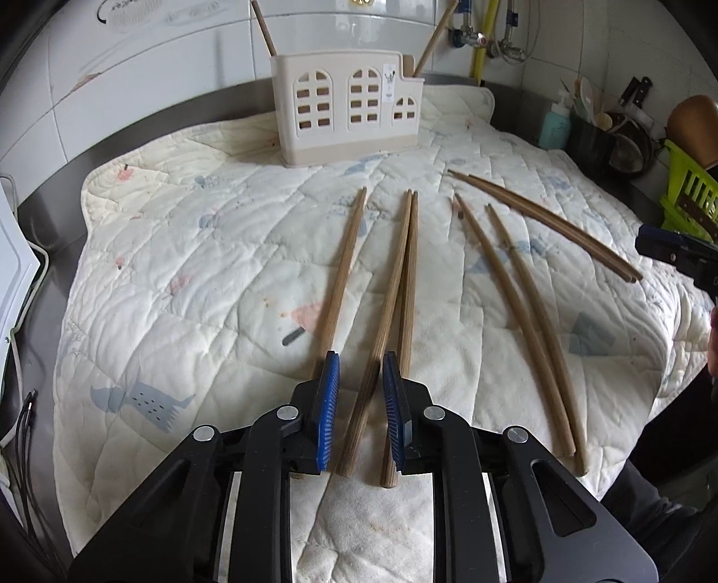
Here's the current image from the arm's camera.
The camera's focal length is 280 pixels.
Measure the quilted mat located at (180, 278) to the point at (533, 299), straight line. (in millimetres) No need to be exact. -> 257 millimetres
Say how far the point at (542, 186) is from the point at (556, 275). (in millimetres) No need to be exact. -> 189 millimetres
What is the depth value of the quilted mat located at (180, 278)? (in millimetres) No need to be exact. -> 178 millimetres
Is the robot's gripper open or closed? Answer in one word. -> Open
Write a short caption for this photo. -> A robot gripper reaches over wooden chopsticks spread on a pale quilted mat.
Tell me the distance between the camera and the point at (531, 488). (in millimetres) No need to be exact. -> 41 millimetres
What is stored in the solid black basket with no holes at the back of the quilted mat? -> The basket at the back of the mat is off-white with cut-out holes, and it has wooden sticks in it.
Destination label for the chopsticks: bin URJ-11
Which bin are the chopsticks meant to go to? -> Bin URJ-11
